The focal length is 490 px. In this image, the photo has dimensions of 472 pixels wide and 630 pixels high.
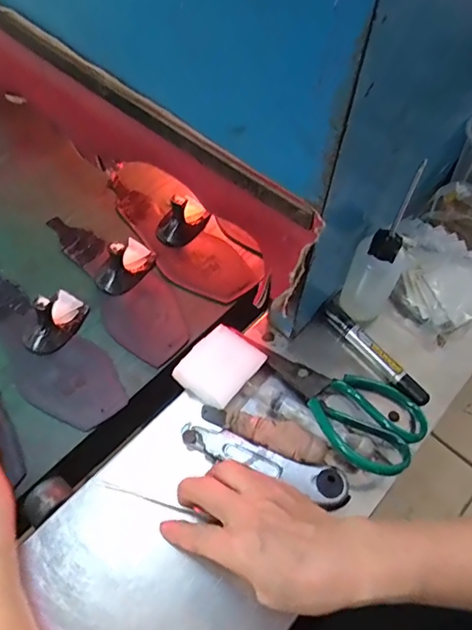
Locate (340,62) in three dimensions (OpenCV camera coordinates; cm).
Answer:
(5.6, -13.6, 25.9)

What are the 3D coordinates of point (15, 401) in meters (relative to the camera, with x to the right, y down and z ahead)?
(-0.214, 0.084, 0.480)

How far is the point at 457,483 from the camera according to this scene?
3.856 feet

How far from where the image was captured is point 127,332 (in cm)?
52.8

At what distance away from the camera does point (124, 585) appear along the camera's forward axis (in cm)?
39.2

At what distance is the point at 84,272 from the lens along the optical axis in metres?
0.557

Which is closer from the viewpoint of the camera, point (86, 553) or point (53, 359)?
point (86, 553)

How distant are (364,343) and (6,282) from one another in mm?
395

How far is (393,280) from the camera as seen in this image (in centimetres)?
53.4

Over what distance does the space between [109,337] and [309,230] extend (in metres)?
0.264

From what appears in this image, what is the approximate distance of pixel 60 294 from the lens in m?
0.538

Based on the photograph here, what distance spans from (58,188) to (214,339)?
0.323 meters

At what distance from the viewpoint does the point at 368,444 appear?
0.432 m

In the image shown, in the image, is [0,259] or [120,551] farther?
[0,259]

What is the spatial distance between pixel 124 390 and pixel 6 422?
11.2 centimetres

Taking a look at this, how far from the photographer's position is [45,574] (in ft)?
1.288

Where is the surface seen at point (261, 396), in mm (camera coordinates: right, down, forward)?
(24, 76, 457)

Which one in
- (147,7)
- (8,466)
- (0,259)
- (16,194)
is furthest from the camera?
(16,194)

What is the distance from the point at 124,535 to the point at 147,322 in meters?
0.215

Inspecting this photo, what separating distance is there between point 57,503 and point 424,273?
0.433 meters

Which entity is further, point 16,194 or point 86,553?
point 16,194

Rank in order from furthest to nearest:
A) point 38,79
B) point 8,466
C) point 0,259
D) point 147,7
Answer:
1. point 0,259
2. point 38,79
3. point 8,466
4. point 147,7

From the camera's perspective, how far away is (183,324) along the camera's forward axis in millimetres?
529
